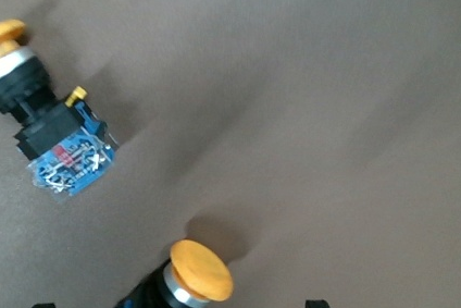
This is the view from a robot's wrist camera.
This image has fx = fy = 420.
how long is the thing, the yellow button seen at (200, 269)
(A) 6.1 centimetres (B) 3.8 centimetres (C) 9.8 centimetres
(B) 3.8 centimetres
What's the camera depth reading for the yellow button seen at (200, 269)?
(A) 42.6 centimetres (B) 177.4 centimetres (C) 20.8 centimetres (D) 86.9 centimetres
(C) 20.8 centimetres
